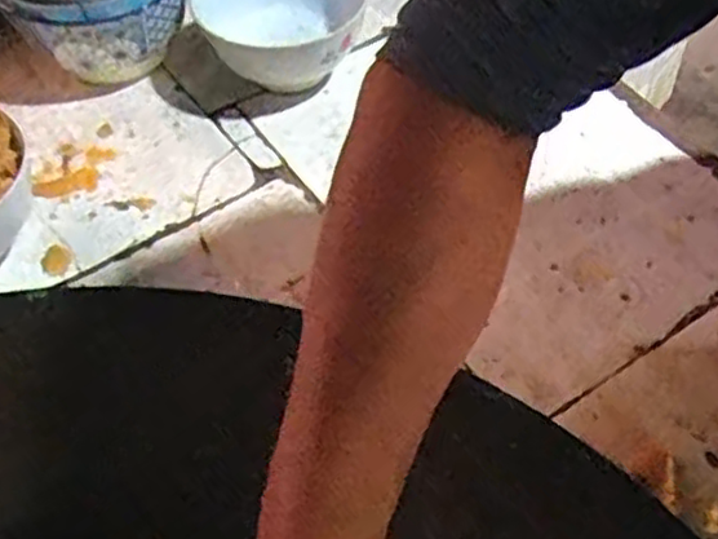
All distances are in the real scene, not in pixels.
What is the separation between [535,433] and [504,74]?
0.212m

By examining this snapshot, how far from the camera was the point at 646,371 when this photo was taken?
0.456 meters

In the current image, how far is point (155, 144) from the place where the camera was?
591 millimetres

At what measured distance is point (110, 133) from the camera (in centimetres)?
59.8

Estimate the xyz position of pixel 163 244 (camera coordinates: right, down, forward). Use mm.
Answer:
(-123, -15, 530)

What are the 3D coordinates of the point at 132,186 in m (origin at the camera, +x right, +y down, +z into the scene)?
(-0.151, -0.054, 0.565)

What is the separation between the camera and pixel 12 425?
19.72 inches

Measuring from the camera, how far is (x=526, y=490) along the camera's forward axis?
0.434 m

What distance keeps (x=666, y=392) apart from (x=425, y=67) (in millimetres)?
239

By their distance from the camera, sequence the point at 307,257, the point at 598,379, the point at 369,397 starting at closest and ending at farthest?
the point at 369,397, the point at 598,379, the point at 307,257

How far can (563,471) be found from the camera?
0.431m

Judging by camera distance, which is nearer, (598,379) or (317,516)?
(317,516)

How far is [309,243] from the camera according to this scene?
1.737 ft

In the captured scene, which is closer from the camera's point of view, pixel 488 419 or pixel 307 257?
pixel 488 419

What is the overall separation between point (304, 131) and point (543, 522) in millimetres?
318

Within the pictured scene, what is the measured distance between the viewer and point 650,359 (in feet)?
1.513

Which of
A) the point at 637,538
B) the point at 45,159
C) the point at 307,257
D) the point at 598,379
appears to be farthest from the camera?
the point at 45,159

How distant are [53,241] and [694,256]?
405 mm

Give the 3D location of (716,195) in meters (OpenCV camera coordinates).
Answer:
(0.235, -0.048, 0.533)

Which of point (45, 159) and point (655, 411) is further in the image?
point (45, 159)

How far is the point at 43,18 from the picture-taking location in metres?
0.556

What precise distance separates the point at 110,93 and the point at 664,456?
46.0 centimetres

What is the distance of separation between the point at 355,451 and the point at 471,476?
184 millimetres
